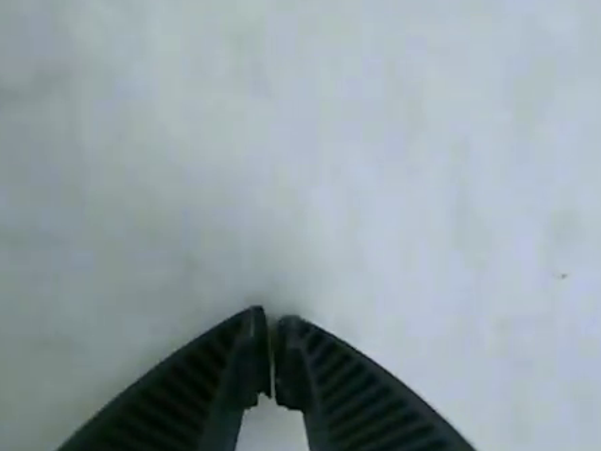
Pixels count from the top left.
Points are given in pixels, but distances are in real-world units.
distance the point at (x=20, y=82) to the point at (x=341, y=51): 2.5 inches
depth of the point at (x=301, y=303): 5.2 inches
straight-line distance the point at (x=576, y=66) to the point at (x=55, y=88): 4.1 inches
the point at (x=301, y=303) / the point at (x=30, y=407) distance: 2.5 inches
